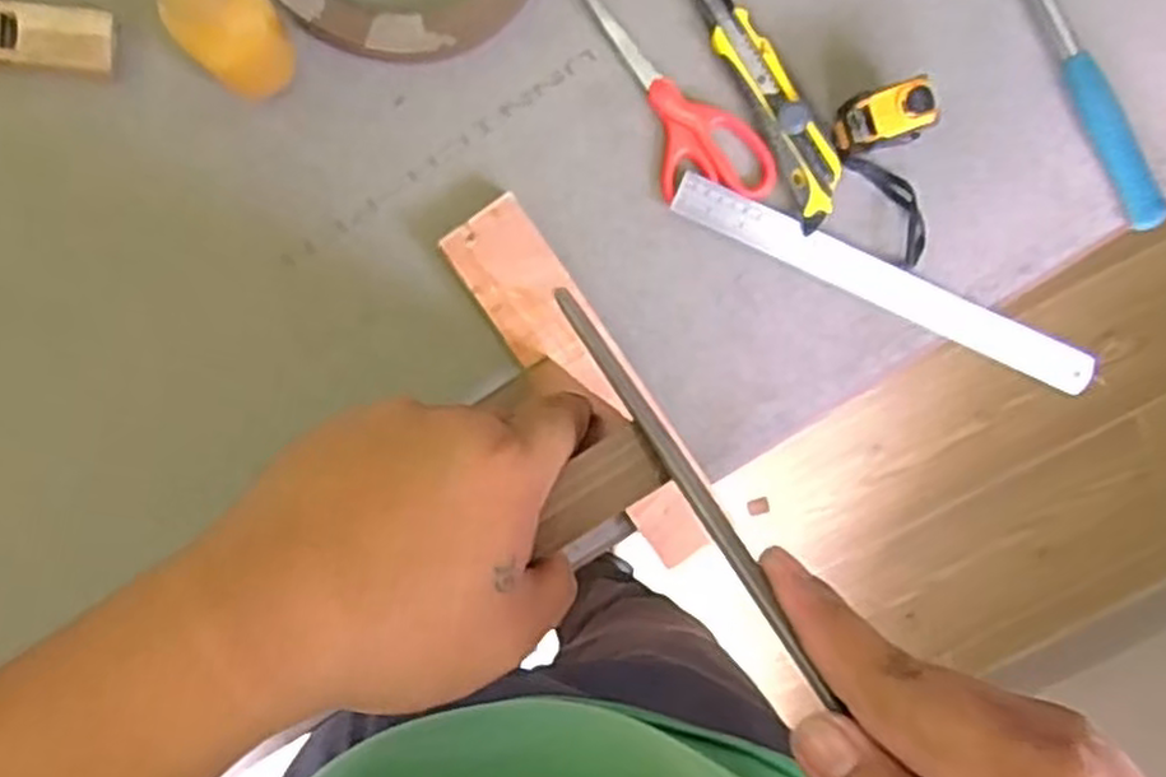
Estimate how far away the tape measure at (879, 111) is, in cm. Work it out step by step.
Endpoints: (831, 131), (937, 101)
Actual span: about 7.1 cm
Span in the image = sqrt((937 - 831)^2 + (131 - 101)^2) = 110 px
Focal length: about 910 px
Depth = focal length * actual span / span in the image = 910 * 7.1 / 110 = 58.7 cm
